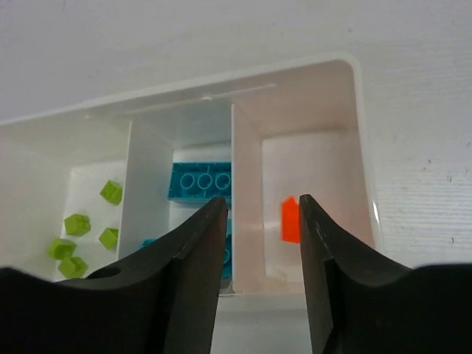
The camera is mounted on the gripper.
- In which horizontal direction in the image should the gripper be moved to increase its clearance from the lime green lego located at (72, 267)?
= right
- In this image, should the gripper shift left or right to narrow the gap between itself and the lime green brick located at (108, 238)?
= left
